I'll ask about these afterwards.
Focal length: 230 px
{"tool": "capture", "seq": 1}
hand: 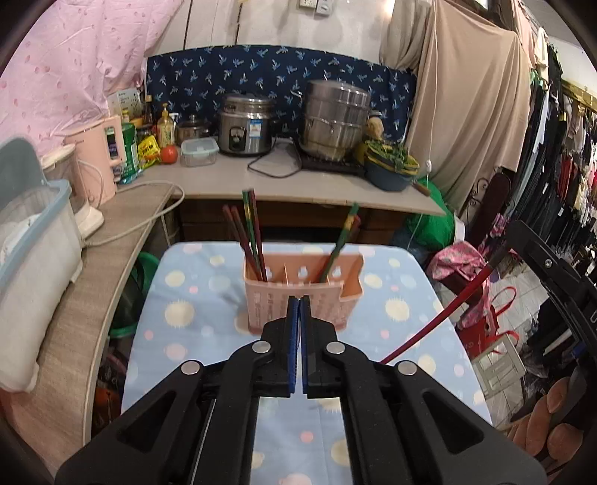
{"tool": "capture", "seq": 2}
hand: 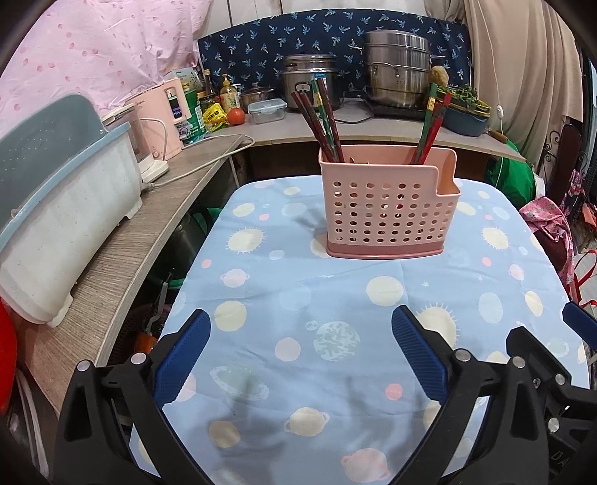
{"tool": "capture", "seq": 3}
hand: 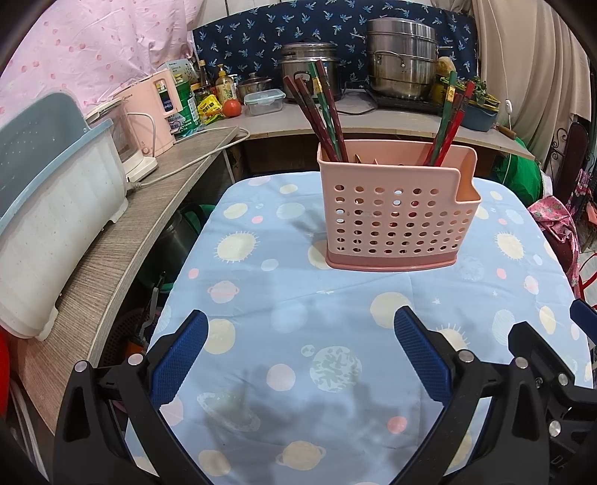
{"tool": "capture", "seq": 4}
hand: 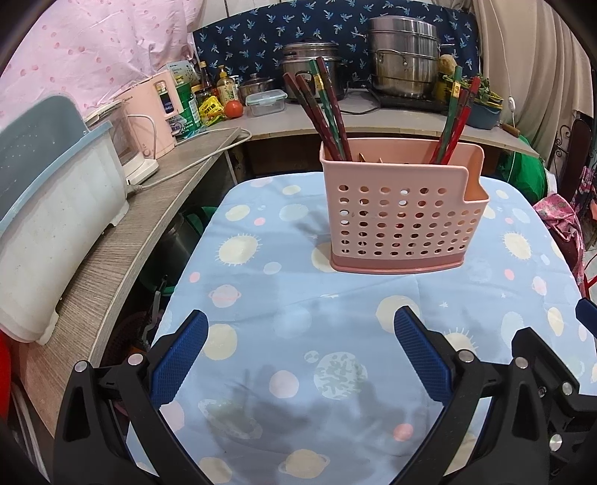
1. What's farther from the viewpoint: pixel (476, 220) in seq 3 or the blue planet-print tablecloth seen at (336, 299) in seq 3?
pixel (476, 220) in seq 3
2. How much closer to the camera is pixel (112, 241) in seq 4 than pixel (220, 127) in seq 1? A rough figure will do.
539 millimeters
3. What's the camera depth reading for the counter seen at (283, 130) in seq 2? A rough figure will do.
around 698 millimeters
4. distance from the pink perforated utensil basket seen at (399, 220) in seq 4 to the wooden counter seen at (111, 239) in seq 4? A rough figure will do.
around 438 millimeters
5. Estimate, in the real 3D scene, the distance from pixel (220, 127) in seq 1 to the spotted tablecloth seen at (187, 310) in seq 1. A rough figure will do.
around 764 millimeters
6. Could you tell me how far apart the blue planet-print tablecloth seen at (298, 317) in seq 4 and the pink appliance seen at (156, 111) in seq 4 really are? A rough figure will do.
around 646 millimeters
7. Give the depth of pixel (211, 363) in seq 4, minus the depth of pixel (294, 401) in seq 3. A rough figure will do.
31 millimeters
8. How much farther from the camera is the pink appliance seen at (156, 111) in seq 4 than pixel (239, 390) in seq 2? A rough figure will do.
268 millimeters
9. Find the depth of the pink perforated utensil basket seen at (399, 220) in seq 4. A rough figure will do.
around 212 millimeters
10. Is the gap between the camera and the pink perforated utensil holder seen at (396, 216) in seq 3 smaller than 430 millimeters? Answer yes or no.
yes
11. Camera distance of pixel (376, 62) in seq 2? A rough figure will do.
around 615 millimeters
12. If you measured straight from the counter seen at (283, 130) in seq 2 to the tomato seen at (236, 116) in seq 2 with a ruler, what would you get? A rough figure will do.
around 276 millimeters
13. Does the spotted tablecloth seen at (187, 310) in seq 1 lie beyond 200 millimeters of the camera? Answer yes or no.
yes
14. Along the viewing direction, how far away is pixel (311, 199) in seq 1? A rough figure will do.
around 730 millimeters
